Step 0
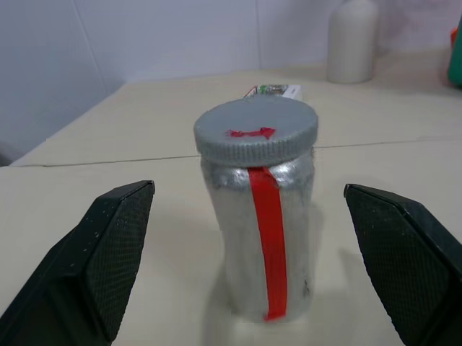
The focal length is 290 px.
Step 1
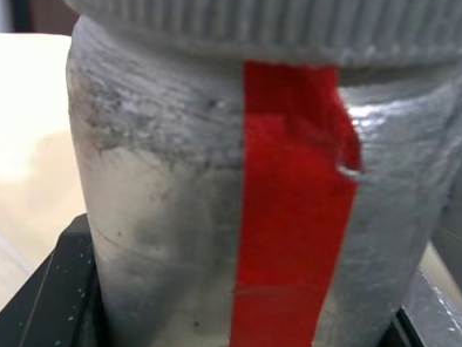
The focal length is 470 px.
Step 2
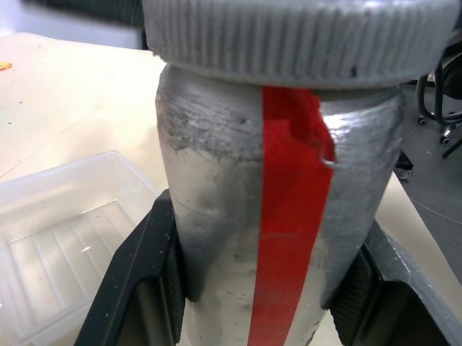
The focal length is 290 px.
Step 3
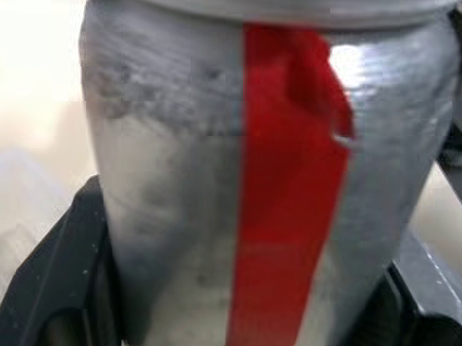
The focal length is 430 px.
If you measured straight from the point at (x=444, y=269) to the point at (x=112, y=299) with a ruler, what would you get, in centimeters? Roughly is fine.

5 centimetres.

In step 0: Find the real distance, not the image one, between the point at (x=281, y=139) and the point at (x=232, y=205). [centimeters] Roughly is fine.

3 centimetres.

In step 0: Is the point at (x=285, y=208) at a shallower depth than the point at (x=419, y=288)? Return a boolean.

False

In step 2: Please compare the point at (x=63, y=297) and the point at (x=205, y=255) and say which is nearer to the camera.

The point at (x=205, y=255).

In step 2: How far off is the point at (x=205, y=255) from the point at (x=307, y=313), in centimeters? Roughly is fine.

3 centimetres.

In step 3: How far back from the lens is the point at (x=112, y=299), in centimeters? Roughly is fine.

7 centimetres.

